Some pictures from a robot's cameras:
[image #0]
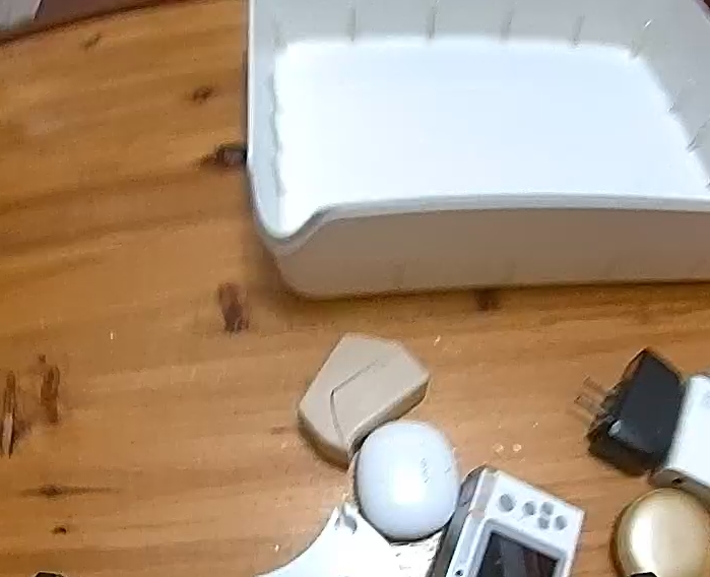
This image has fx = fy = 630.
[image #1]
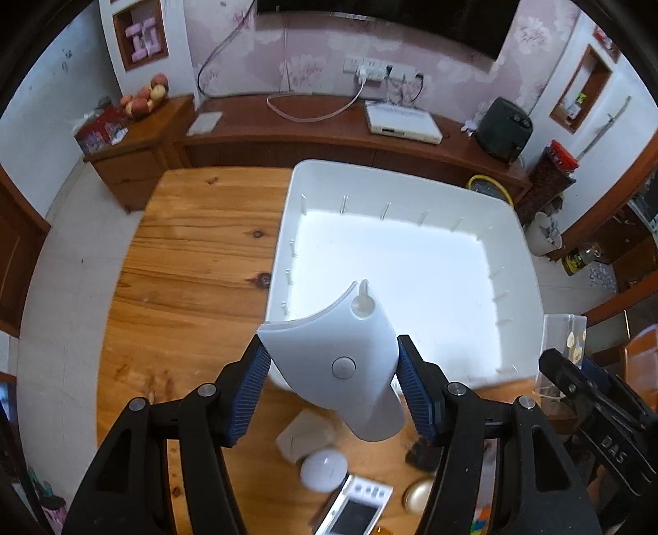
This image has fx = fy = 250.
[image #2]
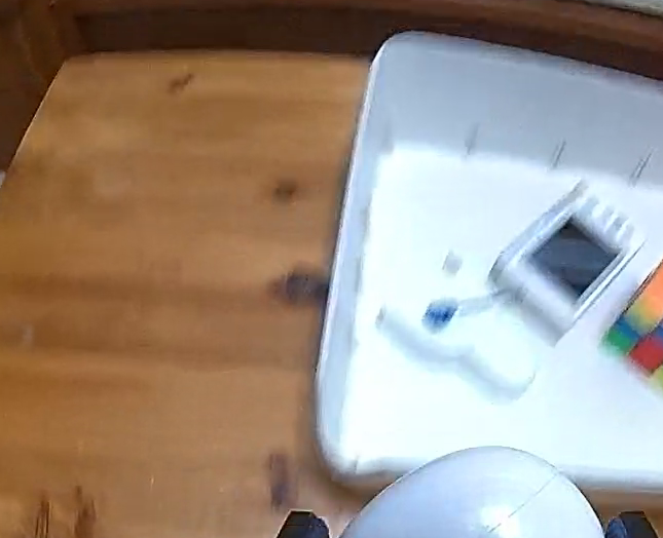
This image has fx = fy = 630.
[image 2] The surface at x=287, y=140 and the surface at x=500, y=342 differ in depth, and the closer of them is the surface at x=500, y=342.
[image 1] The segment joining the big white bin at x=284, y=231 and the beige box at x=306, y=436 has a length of 7.8 inches.
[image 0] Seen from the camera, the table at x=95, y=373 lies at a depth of 12.0 inches.
